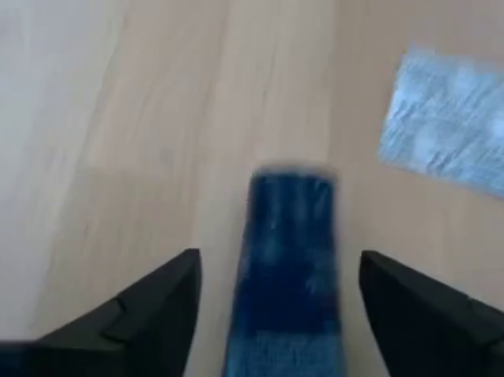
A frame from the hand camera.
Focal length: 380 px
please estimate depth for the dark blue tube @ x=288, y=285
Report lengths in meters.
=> 0.093 m
